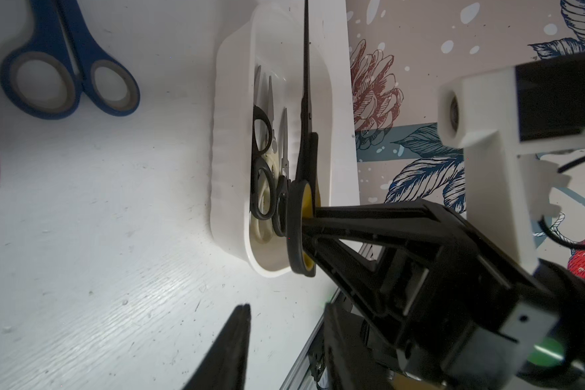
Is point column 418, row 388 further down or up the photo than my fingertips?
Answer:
down
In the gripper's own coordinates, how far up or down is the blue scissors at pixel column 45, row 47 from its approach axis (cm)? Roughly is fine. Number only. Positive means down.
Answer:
-10
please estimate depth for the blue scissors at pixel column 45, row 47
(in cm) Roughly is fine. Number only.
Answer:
13
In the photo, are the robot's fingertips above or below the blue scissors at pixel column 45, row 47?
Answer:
below
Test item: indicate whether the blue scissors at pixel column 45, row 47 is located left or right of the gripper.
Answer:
left
